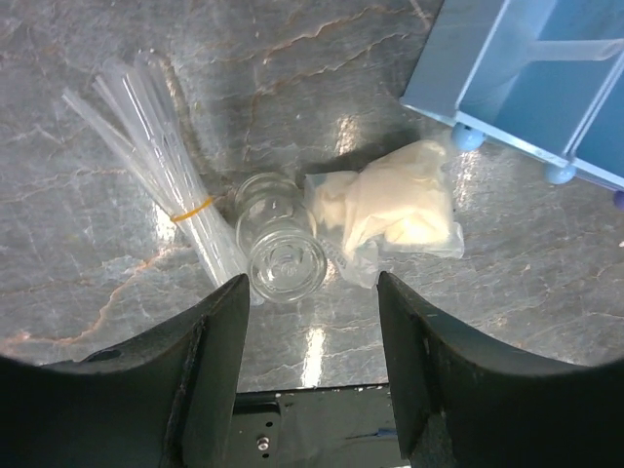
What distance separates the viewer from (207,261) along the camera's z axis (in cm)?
23.9

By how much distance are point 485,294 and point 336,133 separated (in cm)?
20.0

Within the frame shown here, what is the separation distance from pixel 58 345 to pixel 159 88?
0.647 feet

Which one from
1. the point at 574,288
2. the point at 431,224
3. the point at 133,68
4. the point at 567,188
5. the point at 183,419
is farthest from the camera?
the point at 574,288

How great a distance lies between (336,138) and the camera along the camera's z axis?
250mm

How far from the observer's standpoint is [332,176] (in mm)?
242

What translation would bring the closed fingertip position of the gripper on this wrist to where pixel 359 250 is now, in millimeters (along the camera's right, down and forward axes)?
(30, -9, 110)

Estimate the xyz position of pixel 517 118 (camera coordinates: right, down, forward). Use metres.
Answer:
(0.128, -0.075, 0.242)

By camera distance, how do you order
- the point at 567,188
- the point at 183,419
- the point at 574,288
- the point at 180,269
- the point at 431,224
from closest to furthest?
the point at 183,419 < the point at 431,224 < the point at 180,269 < the point at 567,188 < the point at 574,288

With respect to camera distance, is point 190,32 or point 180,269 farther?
point 180,269

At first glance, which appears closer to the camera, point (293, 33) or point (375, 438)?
point (293, 33)

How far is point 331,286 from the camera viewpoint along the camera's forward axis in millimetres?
297

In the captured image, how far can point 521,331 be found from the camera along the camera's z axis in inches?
14.40

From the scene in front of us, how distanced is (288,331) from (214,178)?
13.5cm

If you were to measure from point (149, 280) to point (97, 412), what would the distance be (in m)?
0.229

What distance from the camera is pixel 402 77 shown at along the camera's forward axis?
0.797 feet

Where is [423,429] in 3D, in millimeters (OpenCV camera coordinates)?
(25, 45, 88)

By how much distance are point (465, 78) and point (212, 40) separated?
0.138 metres

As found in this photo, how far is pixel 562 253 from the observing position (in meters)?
0.336

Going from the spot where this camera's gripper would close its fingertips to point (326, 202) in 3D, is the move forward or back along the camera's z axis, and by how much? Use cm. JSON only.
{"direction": "forward", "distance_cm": 8.4}

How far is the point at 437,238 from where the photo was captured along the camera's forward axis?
0.251 meters

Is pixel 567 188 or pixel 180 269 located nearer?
pixel 180 269

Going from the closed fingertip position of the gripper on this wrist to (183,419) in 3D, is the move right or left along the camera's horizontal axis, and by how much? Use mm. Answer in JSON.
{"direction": "left", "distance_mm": 26}

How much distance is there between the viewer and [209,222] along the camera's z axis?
22.4 cm

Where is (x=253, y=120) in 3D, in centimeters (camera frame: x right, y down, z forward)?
(-3.9, -7.1, 23.5)

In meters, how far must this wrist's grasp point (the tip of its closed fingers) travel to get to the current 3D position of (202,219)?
0.099

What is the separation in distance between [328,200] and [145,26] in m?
0.137
